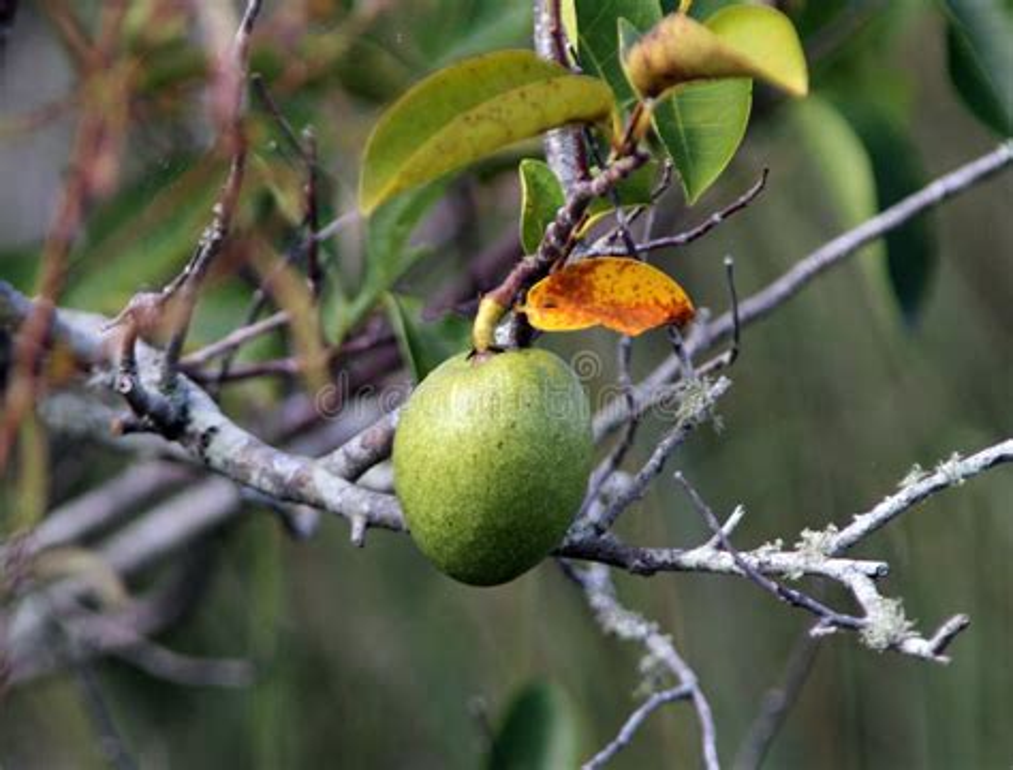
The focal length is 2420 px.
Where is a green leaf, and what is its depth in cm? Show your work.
Position in the image: (473, 118)
Endpoints: (364, 163), (595, 78)
Size in the image = sqrt((595 - 364)^2 + (163 - 78)^2) = 246 px
Real size: about 8.2 cm
Distance = focal length * real size / size in the image = 2420 * 8.2 / 246 = 80.7 cm
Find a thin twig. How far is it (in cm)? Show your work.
Position in the image: (759, 576)
Endpoints: (674, 475), (855, 629)
Size in the image = sqrt((855 - 674)^2 + (629 - 475)^2) = 238 px
Real size: about 8.5 cm
Distance = focal length * real size / size in the image = 2420 * 8.5 / 238 = 86.4 cm
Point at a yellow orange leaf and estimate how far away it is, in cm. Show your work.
Position in the image: (608, 298)
Endpoints: (526, 300), (689, 298)
Size in the image = sqrt((689 - 526)^2 + (300 - 298)^2) = 163 px
Real size: about 5.9 cm
Distance = focal length * real size / size in the image = 2420 * 5.9 / 163 = 87.6 cm
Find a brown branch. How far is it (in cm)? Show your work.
Position in the image: (699, 227)
Endpoints: (582, 255), (766, 185)
Size in the image = sqrt((766 - 582)^2 + (255 - 185)^2) = 197 px
Real size: about 7.4 cm
Distance = focal length * real size / size in the image = 2420 * 7.4 / 197 = 90.9 cm
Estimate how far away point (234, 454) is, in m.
1.038
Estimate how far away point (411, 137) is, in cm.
80.2
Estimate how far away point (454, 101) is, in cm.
80.3
